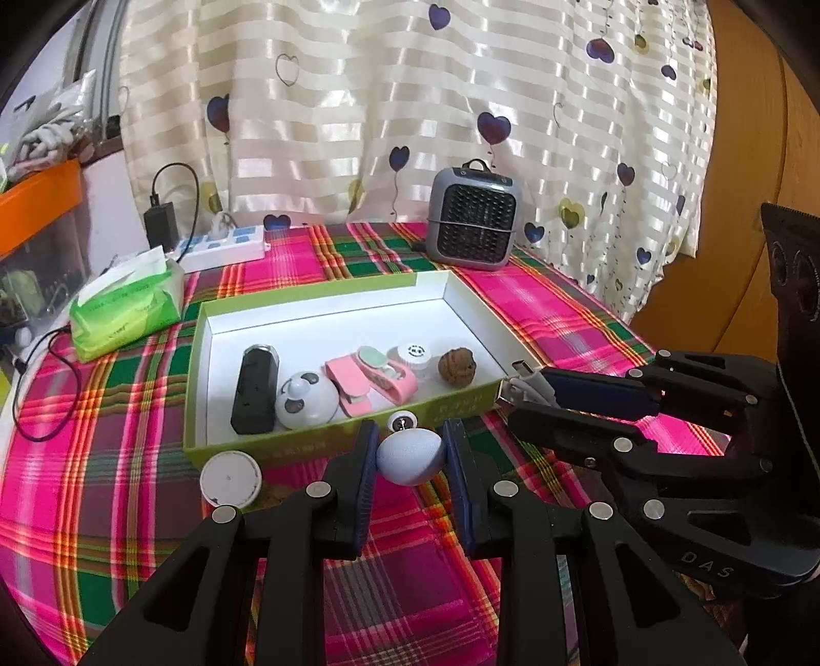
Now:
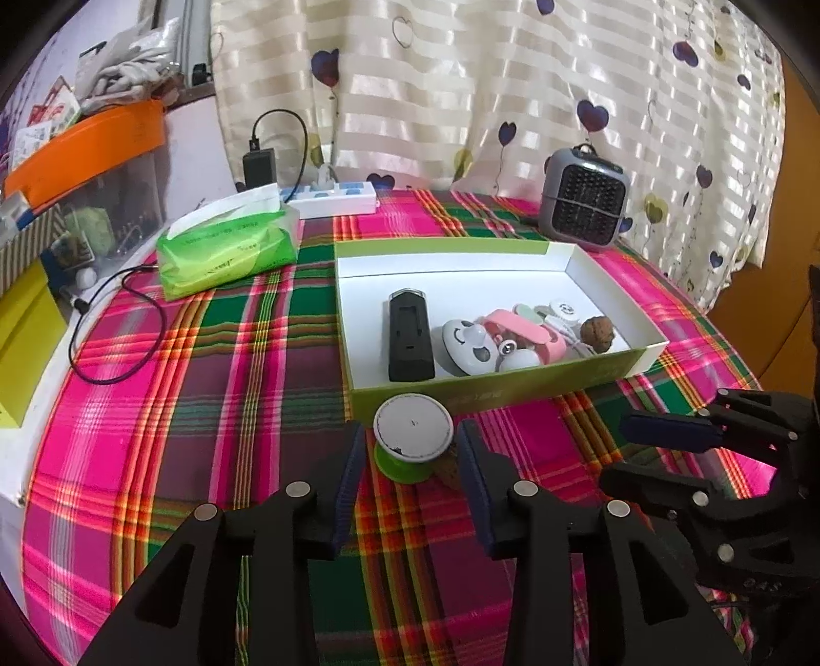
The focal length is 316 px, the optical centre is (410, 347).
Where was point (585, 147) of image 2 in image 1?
[474, 163]
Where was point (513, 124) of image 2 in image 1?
[405, 148]
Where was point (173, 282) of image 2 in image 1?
[83, 346]
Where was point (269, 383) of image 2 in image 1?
[150, 439]
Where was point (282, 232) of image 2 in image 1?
[165, 295]
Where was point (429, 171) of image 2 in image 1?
[323, 206]
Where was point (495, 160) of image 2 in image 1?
[388, 187]
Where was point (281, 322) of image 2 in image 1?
[162, 382]
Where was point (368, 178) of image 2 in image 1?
[263, 220]
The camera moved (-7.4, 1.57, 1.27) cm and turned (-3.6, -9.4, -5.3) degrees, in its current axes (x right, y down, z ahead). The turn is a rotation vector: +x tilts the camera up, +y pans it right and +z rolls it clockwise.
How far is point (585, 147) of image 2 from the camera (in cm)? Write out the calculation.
Match in image 1: (474, 163)
Lens distortion: too large to triangulate
Estimated depth ≈ 34.6 cm
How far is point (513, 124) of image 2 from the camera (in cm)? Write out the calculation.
Match in image 1: (405, 148)
Lens distortion: too large to triangulate
Estimated depth ≈ 39.7 cm
